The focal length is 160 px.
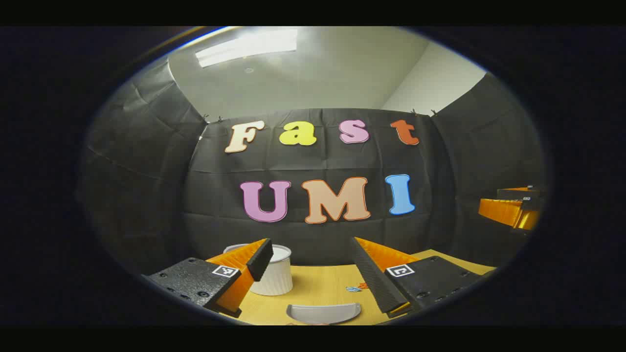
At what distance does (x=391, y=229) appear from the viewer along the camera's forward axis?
0.610 m

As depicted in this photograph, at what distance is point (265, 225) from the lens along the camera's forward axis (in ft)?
2.042

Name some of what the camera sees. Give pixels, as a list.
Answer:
- desktop (317, 286)
- trash (360, 286)

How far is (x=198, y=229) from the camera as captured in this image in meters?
0.622

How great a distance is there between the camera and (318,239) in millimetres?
610

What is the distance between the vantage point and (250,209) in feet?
2.096

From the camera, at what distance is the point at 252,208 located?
2.098 ft

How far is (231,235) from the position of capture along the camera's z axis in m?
0.622
